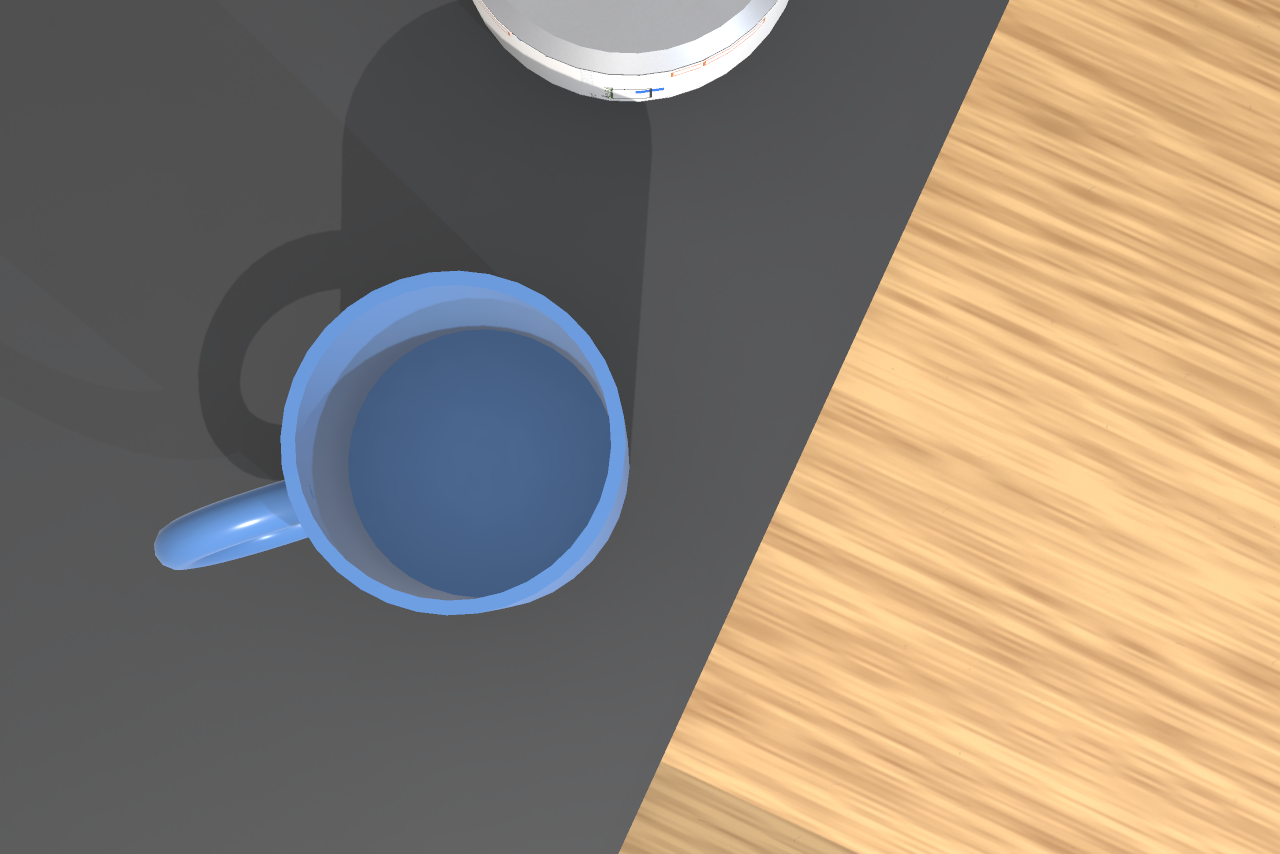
Q1. Let me know the depth of the mug at (437, 451). Measure in m. Round it. Answer in JSON.
A1. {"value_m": 0.50}

Q2. What's the z-distance of the spot at pixel (178, 387) from the camera? Measure in m. Round it. Answer in JSON.
A2. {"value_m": 0.50}

Q3. How far does the camera sit from the spot at pixel (487, 114)? Measure in m. Round it. Answer in JSON.
A3. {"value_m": 0.51}

